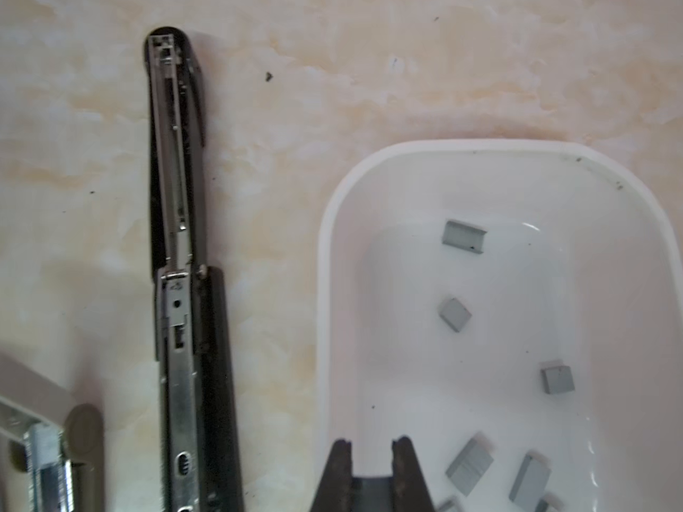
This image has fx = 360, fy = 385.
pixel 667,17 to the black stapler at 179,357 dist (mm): 404
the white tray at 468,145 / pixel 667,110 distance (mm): 197
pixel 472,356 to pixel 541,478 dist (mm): 68
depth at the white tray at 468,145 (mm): 163
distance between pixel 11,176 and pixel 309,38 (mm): 205
